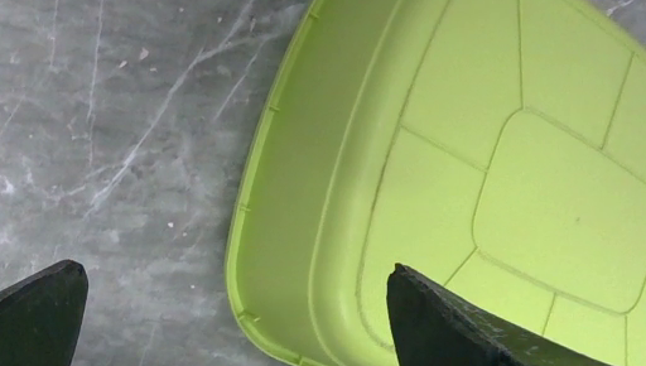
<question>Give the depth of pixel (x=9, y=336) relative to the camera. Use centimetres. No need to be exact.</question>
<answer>10 centimetres</answer>
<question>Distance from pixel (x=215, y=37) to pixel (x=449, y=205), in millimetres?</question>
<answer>163 millimetres</answer>
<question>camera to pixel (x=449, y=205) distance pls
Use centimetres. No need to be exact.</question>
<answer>29 centimetres</answer>
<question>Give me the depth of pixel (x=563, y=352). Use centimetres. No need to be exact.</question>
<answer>9 centimetres</answer>
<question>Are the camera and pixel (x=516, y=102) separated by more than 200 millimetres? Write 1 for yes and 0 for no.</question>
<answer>1</answer>
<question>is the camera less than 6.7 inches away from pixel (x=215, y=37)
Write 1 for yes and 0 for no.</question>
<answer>0</answer>
